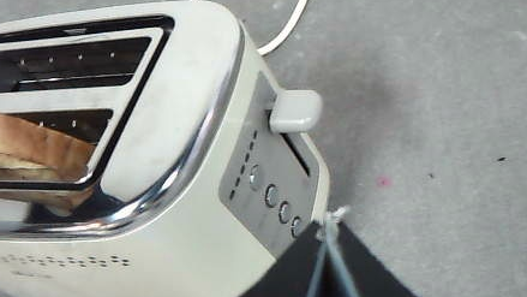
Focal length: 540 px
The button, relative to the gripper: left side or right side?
Left.
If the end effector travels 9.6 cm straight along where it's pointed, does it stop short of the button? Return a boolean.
True
